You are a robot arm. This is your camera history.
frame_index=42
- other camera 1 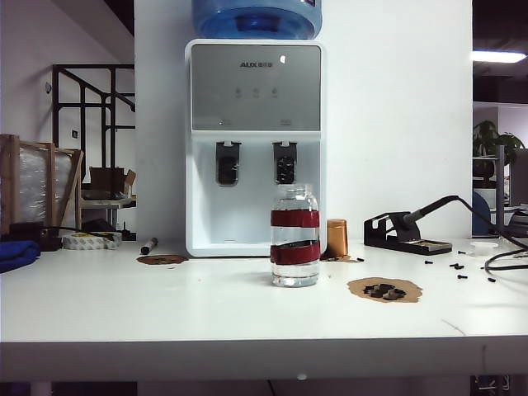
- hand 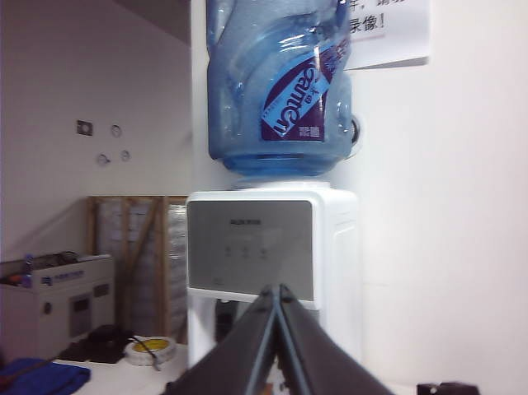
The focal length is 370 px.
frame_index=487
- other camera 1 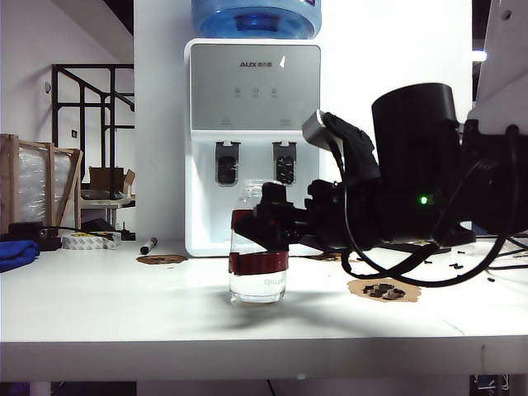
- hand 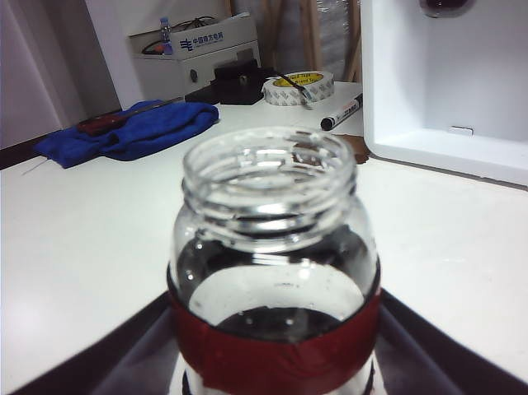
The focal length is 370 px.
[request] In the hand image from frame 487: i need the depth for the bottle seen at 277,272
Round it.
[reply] approximately 0.1 m
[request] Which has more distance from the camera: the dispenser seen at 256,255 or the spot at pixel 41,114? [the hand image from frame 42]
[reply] the spot at pixel 41,114
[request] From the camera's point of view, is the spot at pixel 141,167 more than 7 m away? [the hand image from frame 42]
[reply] no
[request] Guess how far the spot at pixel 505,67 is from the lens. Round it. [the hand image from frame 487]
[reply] approximately 0.3 m
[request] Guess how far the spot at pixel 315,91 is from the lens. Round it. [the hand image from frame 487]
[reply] approximately 0.6 m
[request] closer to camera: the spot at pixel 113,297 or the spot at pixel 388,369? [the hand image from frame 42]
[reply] the spot at pixel 388,369
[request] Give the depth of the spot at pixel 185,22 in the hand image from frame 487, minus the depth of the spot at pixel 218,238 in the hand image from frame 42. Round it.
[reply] 1.5 m
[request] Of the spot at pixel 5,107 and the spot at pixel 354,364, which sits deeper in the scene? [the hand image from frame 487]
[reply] the spot at pixel 5,107
